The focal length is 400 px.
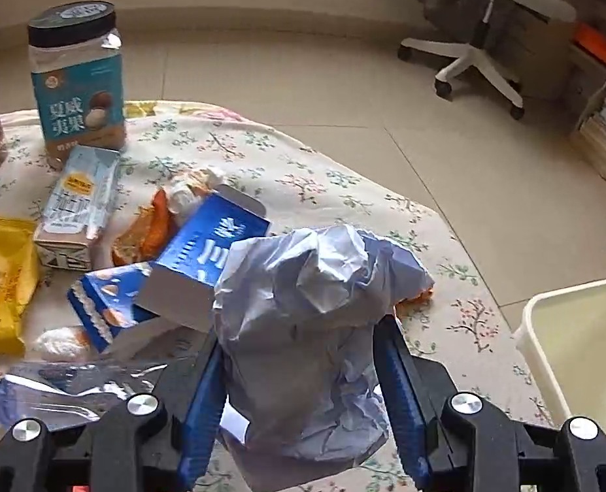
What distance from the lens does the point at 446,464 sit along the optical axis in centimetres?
6.3

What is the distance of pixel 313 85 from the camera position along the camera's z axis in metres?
1.172

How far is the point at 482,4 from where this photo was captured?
1266mm

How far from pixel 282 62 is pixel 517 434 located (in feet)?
4.461

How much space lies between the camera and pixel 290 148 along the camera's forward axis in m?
0.483

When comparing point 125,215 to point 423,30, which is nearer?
point 125,215

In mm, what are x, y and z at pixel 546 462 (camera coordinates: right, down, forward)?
(48, 44, 61)

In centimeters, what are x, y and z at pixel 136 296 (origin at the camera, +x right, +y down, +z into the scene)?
(-10.6, 3.3, 24.3)

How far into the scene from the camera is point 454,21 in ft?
4.695

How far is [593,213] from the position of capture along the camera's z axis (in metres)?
0.987

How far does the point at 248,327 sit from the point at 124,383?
0.160 metres

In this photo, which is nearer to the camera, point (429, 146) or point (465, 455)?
point (465, 455)

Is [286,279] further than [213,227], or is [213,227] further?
[213,227]

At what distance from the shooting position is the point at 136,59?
1153 millimetres

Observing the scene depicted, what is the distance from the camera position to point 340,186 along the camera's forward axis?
0.440 meters

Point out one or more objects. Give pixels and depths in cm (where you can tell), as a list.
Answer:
- blue box [209, 255]: 25.8 cm
- crumpled pale blue paper wad [314, 320]: 10.0 cm
- clear bottle [52, 392]
- bin [601, 372]: 41.5 cm
- milk carton [78, 209]: 30.3 cm

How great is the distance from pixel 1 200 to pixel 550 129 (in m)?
1.694

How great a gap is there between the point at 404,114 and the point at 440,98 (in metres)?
0.247
